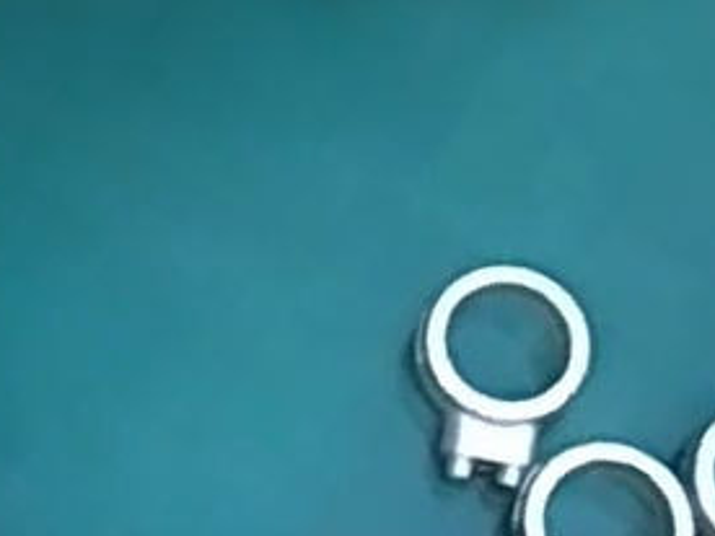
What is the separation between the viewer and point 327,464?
0.282 meters

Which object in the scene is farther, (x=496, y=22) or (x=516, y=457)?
(x=496, y=22)

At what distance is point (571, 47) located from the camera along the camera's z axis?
1.011 ft

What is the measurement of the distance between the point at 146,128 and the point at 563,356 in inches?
3.18

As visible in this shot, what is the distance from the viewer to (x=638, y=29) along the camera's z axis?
310 millimetres

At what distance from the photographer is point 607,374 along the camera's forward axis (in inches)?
11.37

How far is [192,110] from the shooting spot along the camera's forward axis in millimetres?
304

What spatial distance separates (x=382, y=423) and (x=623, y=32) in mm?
81

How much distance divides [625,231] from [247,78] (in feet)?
0.226

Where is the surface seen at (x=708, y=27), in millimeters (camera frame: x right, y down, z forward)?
(60, -41, 313)

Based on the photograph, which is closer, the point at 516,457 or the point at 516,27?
the point at 516,457

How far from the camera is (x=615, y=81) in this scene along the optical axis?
30.7 cm

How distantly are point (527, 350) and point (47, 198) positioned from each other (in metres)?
0.084

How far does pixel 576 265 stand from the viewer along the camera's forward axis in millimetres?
295

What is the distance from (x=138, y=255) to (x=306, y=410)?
0.039 metres

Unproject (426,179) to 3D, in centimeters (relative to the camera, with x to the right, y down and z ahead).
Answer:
(1.1, -1.5, 29.9)

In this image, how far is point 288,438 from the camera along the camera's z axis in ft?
0.930

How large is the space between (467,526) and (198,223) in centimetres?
6.8

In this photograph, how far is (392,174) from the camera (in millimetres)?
300

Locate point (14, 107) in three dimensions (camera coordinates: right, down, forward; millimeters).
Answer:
(-59, -28, 302)
